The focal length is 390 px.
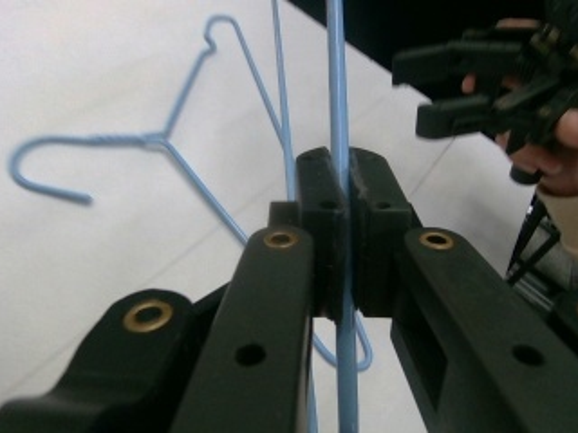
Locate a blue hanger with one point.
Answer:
(338, 107)

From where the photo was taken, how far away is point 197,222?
0.28 metres

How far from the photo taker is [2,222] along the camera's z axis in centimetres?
23.7

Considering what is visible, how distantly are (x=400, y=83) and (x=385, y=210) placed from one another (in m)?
0.23

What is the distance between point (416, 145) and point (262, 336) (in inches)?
15.36

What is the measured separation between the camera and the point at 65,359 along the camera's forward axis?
8.02 inches

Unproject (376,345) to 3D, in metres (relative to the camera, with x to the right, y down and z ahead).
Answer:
(0.059, 0.086, 0.258)

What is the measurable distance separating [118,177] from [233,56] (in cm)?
19.9

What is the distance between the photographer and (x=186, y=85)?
1.174 feet

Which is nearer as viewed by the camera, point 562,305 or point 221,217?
point 562,305

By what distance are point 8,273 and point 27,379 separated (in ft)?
0.20

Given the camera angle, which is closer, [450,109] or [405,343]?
[405,343]

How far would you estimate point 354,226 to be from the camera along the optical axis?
9.6 centimetres

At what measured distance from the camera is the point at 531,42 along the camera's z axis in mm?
254

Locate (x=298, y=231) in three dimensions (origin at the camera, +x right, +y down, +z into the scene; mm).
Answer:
(2, 3, 84)

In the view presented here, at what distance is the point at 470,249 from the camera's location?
0.07 m

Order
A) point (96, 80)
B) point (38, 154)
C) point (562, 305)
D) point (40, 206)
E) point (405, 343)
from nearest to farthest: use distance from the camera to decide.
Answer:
point (562, 305)
point (405, 343)
point (40, 206)
point (38, 154)
point (96, 80)

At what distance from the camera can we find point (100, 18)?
0.38m
